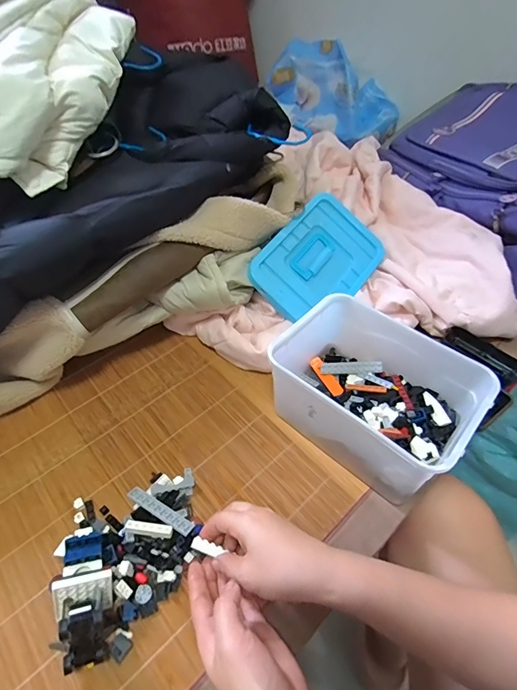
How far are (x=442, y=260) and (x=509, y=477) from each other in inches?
13.60

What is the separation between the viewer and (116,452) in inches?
18.58

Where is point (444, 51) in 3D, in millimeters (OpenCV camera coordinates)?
(439, -692, 905)

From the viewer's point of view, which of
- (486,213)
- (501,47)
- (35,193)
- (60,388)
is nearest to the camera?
(35,193)

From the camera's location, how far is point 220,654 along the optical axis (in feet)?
0.905

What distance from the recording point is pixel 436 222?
0.642m

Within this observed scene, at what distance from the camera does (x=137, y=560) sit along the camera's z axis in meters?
0.379

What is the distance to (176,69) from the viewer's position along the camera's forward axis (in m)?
0.637

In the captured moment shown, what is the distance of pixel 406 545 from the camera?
1.439ft

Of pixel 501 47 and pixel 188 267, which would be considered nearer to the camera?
pixel 188 267

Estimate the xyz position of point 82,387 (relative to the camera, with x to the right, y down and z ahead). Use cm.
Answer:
(-24.6, 5.9, 53.5)

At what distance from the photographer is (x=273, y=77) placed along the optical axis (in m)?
0.973

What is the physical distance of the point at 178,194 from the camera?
1.570 ft

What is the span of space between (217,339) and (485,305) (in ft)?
1.248

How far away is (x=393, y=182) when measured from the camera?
2.277ft

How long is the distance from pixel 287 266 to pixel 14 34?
16.85 inches

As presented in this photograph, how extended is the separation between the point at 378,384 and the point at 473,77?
851 millimetres

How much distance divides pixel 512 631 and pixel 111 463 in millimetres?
413

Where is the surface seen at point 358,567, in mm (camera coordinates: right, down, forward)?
(82, 183, 315)

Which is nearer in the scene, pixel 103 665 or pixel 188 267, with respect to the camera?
pixel 103 665

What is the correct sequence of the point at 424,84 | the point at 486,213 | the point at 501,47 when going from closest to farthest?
the point at 486,213, the point at 501,47, the point at 424,84

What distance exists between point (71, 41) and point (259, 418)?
1.802 feet

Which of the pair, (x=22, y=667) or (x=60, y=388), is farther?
(x=60, y=388)
